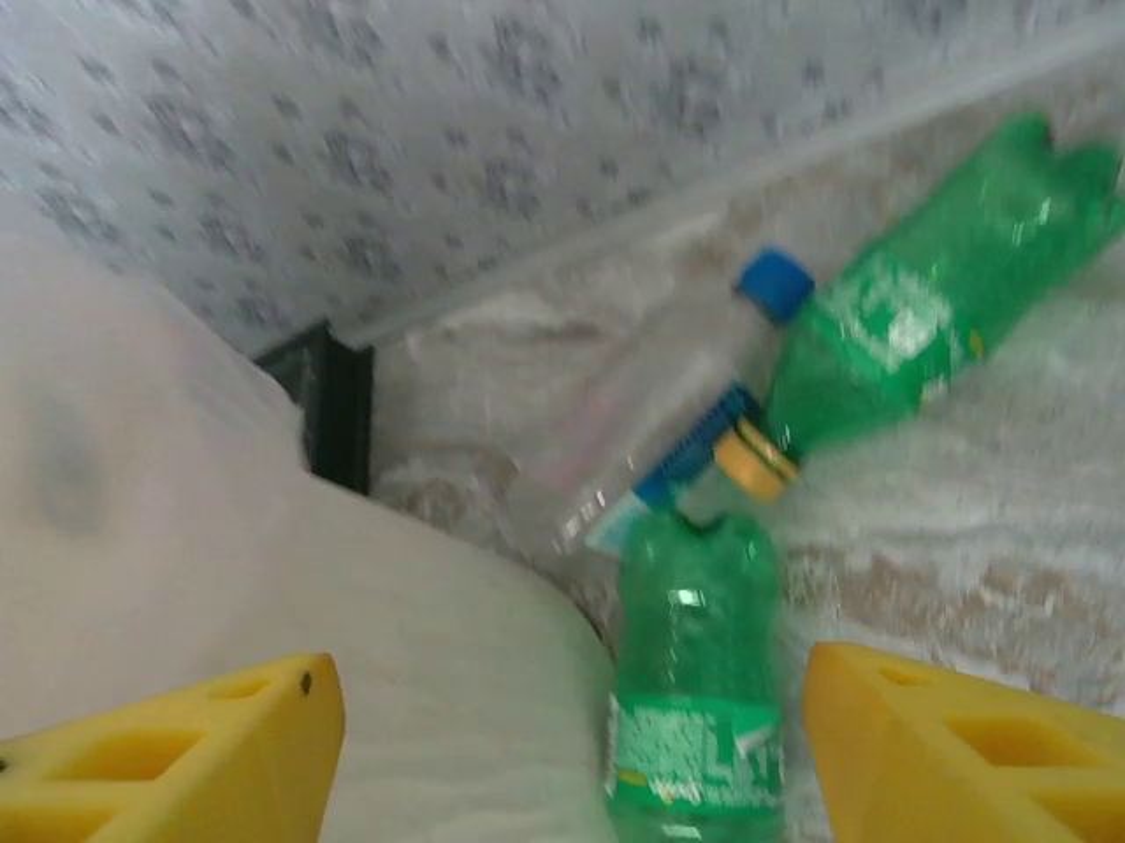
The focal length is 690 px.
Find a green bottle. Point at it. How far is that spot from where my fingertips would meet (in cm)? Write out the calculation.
Where the fingertips would meet: at (572, 682), depth ≈ 9.3 cm
Green bottle: at (693, 773), depth ≈ 21.5 cm
Ahead = object depth − fingertip depth = 21.5 − 9.3 = 12.2 cm
Right of the fingertips ≈ 3.9 cm
Down from the fingertips ≈ 7.5 cm
Total distance = √(ahead² + right² + down²) = √(12.2² + 3.9² + 7.5²) = 14.8 cm
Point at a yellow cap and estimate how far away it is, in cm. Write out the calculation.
Pixel: (747, 457)
Edges: (725, 436), (782, 491)
Span in pixels = √((782 − 725)² + (491 − 436)²) = 79 px
Actual span ≈ 3.0 cm
Depth = focal length × actual span ÷ span in pixels = 690 × 3.0 ÷ 79 = 26.2 cm
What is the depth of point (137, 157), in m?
0.377
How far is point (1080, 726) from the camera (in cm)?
6.7
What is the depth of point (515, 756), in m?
0.210
